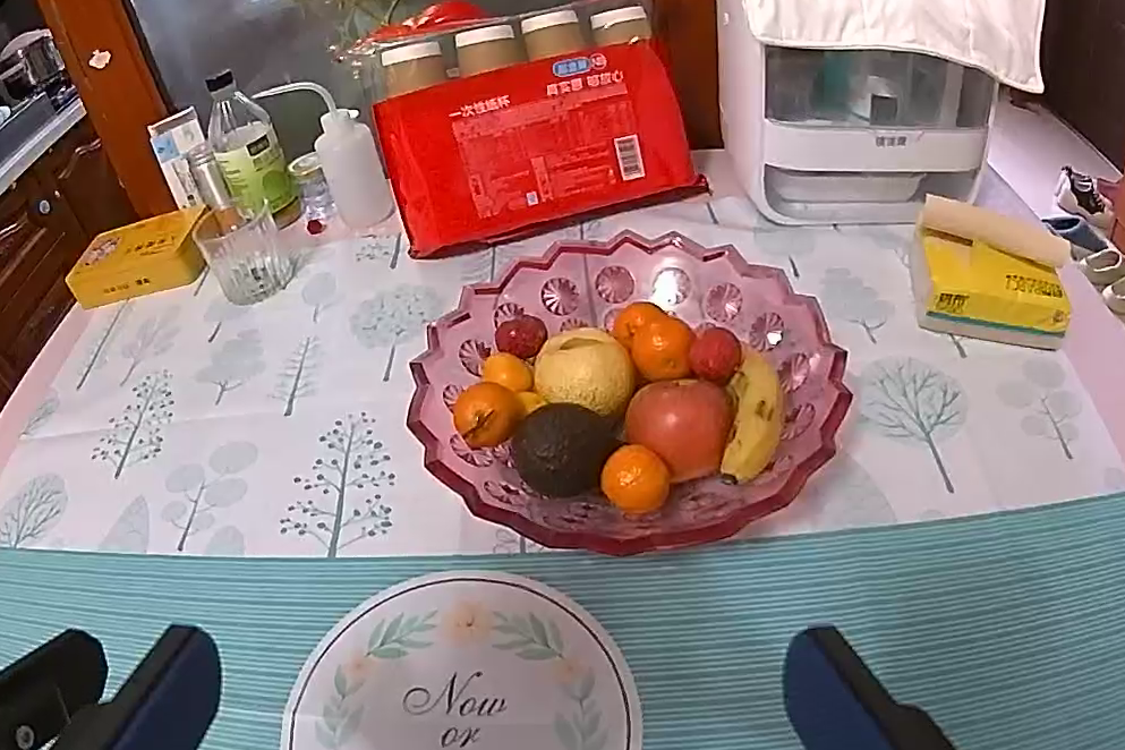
- With x increasing rightward in the image, would sorting the list [the yellow pear at column 586, row 368, the yellow tissue pack at column 994, row 298] by ascending x leave it unchanged?
- yes
- The yellow tin at column 135, row 258 would linger in the frame longest under a pan in which direction, right or left?
- left
- Is it false or true that the white appliance at column 872, row 105 lies on the side of the yellow pear at column 586, row 368 opposite the right?
- false
- If the white appliance at column 872, row 105 were slid straight up to the top edge of the photo, would it still be in the left half?
- no
- If the wrist camera were aimed at the yellow tissue pack at column 994, row 298, which way should it pan to aim at the small orange at column 635, row 476, right or left?
- left
